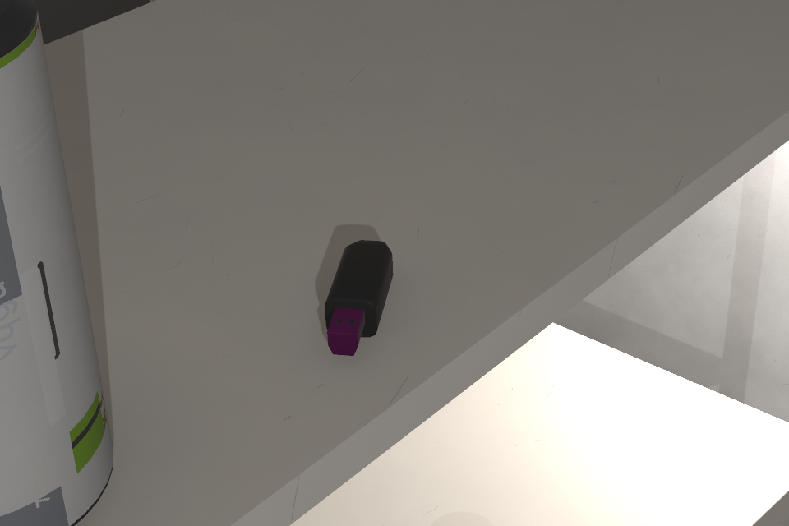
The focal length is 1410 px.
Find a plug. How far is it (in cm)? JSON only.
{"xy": [357, 295], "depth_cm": 38.3}
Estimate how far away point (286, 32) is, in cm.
57.0
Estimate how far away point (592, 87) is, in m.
0.518
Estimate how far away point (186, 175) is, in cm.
47.0
